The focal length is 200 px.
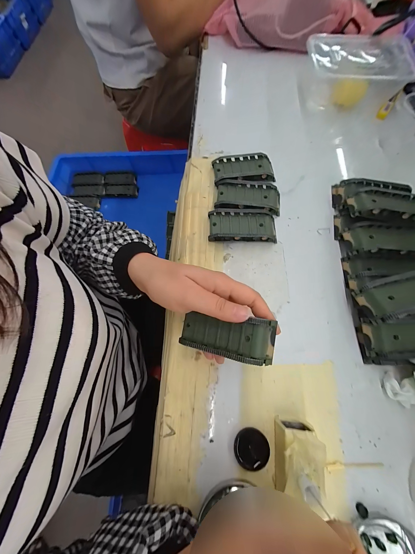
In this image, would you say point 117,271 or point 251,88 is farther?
point 251,88

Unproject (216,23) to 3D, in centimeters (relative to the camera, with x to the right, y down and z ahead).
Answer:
(2.0, -54.0, 42.4)

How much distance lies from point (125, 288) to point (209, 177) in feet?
0.713

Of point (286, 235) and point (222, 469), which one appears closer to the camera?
point (222, 469)

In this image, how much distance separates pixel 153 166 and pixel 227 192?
418 millimetres

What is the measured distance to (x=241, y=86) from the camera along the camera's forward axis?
47.9 cm

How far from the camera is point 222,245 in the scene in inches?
11.29

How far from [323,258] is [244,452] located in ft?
0.840

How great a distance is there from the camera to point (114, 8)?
1.562 feet

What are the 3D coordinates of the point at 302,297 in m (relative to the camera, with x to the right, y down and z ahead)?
(0.127, 0.027, 0.265)

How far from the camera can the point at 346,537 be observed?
12.1 cm

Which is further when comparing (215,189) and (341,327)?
(215,189)

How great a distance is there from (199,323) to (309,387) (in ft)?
0.487

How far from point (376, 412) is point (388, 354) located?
67 mm

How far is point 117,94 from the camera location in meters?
0.631

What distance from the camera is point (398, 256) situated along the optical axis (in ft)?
0.828

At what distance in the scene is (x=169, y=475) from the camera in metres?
0.205

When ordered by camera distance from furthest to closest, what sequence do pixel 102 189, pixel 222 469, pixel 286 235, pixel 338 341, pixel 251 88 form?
pixel 102 189, pixel 251 88, pixel 286 235, pixel 338 341, pixel 222 469

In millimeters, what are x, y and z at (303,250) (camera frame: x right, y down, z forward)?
(138, -38, 286)

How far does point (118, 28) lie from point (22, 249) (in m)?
0.719

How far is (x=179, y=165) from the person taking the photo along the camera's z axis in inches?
23.27

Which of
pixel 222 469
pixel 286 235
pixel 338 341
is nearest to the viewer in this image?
pixel 222 469

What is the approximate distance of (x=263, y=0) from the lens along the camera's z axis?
1.322 feet
